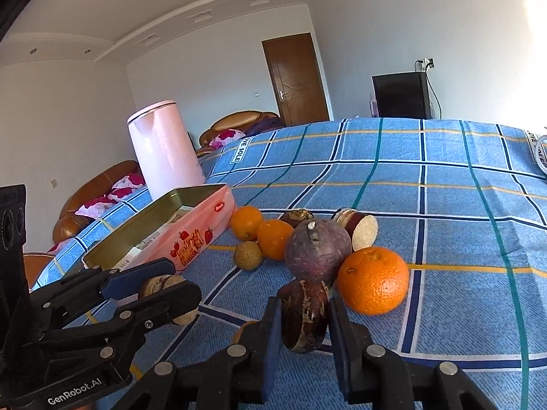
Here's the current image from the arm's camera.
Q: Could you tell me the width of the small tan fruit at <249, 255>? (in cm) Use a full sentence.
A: Side to side, the width of the small tan fruit at <249, 255> is about 2.6 cm.
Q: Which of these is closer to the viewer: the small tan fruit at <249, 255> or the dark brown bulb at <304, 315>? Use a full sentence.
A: When the small tan fruit at <249, 255> and the dark brown bulb at <304, 315> are compared by distance to the camera, the closer is the dark brown bulb.
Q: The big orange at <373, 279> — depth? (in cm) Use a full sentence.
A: From where the picture was taken, the big orange at <373, 279> is about 13.6 cm away.
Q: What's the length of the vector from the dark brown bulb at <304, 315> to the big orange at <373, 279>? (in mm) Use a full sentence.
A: The distance of the dark brown bulb at <304, 315> from the big orange at <373, 279> is about 52 mm.
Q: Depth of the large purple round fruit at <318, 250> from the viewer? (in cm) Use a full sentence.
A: The large purple round fruit at <318, 250> sits 16.1 cm from the camera.
